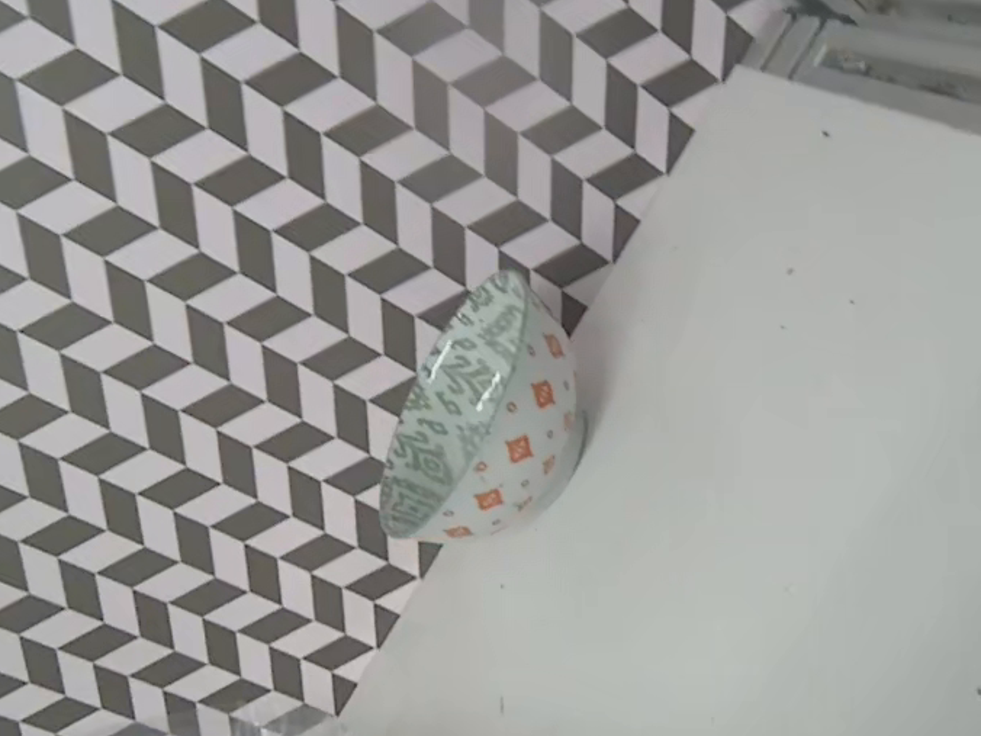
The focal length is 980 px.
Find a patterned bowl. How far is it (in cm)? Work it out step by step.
Position in the image: (489, 426)
Opposite edges: (454, 539), (535, 298)
Size in pixels = sqrt((535 - 454)^2 + (539 - 298)^2) = 254 px
Real size ≈ 10.1 cm
Depth = focal length * real size / size in pixels = 980 * 10.1 / 254 = 39.0 cm
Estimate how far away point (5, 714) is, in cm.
54.0
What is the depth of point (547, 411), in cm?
39.6
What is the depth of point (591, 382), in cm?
42.7
